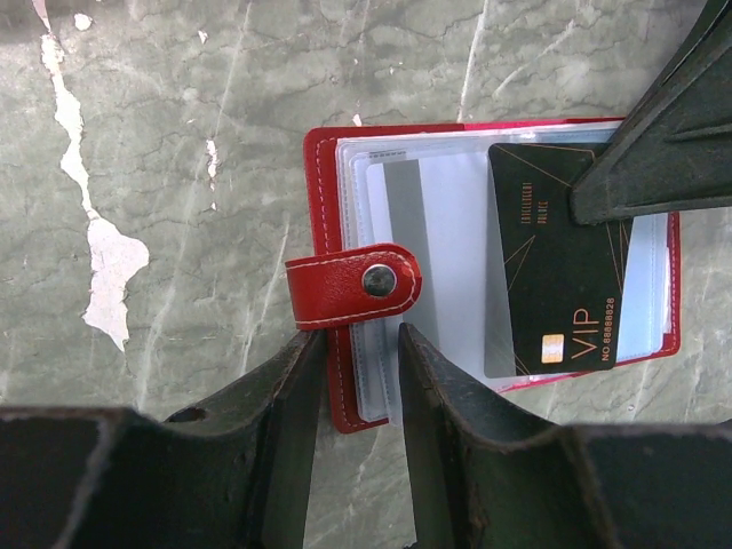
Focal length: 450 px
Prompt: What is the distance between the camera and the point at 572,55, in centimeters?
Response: around 17.3 centimeters

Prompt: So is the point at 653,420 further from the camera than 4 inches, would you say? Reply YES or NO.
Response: YES

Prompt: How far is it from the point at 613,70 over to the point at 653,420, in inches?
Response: around 6.4 inches

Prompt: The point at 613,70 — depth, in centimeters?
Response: around 18.0 centimeters

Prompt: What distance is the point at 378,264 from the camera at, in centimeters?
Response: around 12.4 centimeters

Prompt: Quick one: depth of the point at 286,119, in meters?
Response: around 0.141 meters

